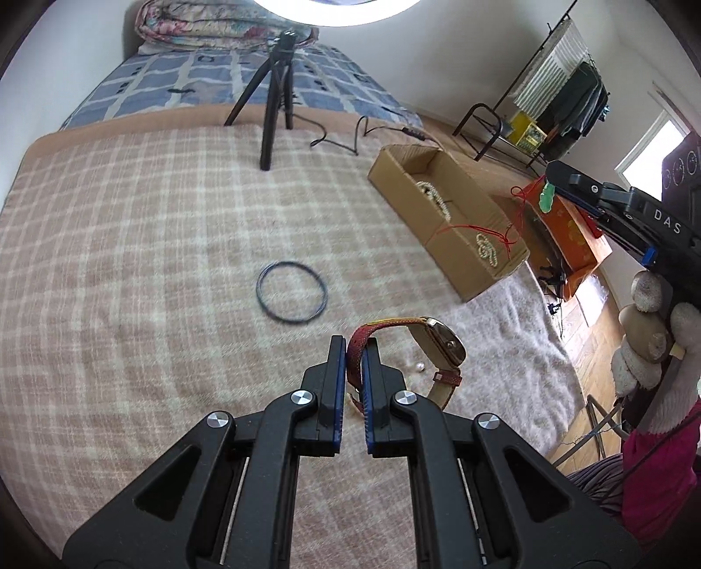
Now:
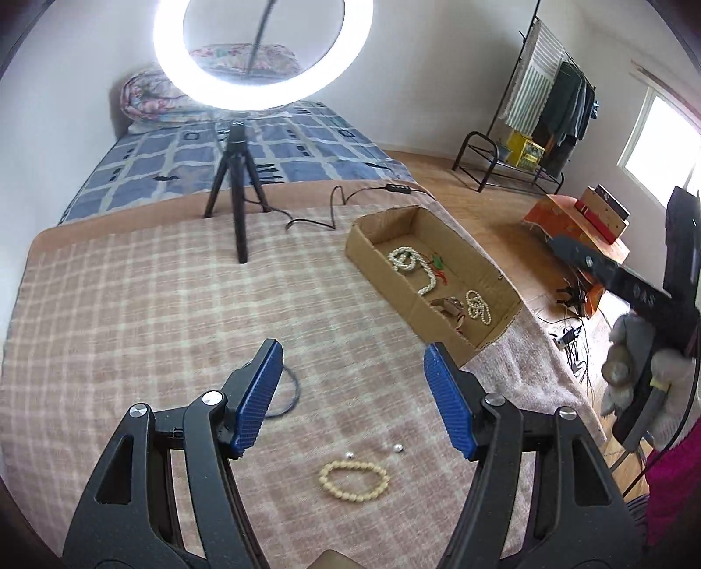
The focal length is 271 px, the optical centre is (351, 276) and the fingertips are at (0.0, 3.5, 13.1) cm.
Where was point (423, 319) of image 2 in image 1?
[444, 246]
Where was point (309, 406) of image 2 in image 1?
[337, 313]
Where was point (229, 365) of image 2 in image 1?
[252, 264]
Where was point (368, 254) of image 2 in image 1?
[396, 177]
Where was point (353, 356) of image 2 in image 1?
[379, 270]
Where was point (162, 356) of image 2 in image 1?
[173, 253]
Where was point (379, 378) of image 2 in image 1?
[404, 294]
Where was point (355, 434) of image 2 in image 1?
[381, 348]
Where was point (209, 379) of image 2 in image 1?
[228, 279]
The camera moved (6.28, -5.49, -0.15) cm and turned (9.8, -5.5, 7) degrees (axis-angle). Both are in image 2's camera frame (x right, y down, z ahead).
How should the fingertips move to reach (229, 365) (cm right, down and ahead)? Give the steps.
In image 1: (252, 264)
Lens distortion: too large to triangulate
Depth by eye ≈ 26.9 cm
Right of the camera ≈ -13.6 cm
Down from the camera ≈ 9.9 cm
From the fingertips = (right, down, depth) − fingertips = (-13.6, 9.9, 26.9) − (0.0, 3.5, 13.1) = (-13.6, 6.4, 13.8) cm
Between the fingers? no
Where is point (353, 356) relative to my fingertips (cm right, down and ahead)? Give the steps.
In image 1: (379, 270)
Lens distortion: small
Without the rotation = (379, 270) rotated by (-9.8, 5.5, -7) degrees = (408, 312)
Parallax in x = 408 − 353 = 55 px
Pixels from centre = 408 − 351 = 57 px
Depth = (focal length × move right − pixels from centre × move ahead) / parallax = (271 × 6.28 − 57 × (-0.15)) / 55 = (1701.88 − (-8.55)) / 55 = 1710.43 / 55 = 31.1 cm
Right of the camera ≈ 0.3 cm
Down from the camera ≈ 9.6 cm
From the fingertips = (right, down, depth) − fingertips = (0.3, 9.6, 31.1) − (0.0, 3.5, 13.1) = (0.3, 6.1, 18.0) cm
Between the fingers? no
